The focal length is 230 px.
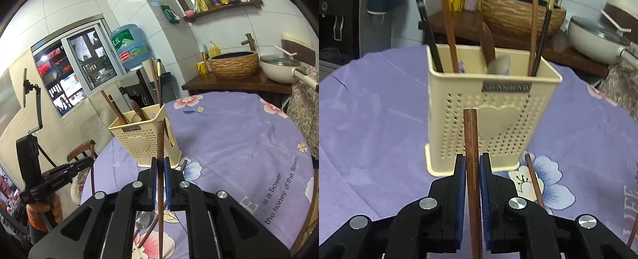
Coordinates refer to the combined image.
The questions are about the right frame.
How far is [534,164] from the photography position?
0.34 m

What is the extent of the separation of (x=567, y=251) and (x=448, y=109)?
0.17 m

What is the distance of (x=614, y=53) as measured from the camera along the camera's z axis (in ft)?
2.32

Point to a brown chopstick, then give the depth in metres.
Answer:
(472, 149), 0.119 metres

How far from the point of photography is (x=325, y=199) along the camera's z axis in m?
0.22

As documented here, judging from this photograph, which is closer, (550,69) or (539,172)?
(550,69)

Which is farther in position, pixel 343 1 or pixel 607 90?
pixel 607 90

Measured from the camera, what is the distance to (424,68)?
49.2 centimetres

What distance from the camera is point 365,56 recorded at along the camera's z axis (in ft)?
1.55

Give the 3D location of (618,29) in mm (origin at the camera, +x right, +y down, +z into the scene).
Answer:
(577, -390, 728)

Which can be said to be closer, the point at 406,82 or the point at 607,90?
the point at 406,82

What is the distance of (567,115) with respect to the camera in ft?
1.47

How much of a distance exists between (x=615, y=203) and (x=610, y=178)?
0.172ft

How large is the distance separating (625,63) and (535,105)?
765 millimetres

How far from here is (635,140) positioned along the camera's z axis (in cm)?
43.2

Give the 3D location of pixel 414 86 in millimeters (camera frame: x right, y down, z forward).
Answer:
(-129, -85, 432)

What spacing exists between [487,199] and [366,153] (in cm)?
26.0

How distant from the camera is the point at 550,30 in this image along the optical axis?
81.0cm
